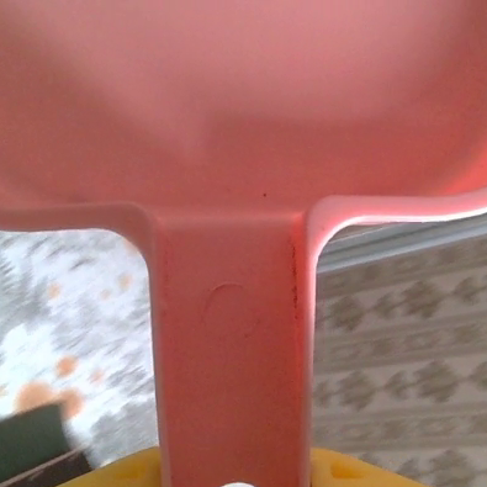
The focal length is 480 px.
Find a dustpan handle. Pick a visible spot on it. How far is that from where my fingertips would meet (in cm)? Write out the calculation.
Where the fingertips would meet: at (237, 472), depth ≈ 9.4 cm
Dustpan handle: at (231, 280), depth ≈ 7.3 cm
Ahead = object depth − fingertip depth = 7.3 − 9.4 = -2.1 cm
Right of the fingertips ≈ -0.1 cm
Down from the fingertips ≈ -3.7 cm
Total distance = √(ahead² + right² + down²) = √((-2.1)² + (-0.1)² + (-3.7)²) = 4.3 cm
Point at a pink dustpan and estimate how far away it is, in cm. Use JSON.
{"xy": [220, 132], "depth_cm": 10.8}
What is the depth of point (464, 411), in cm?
75.0
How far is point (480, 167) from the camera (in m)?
0.096
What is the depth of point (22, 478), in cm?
41.9
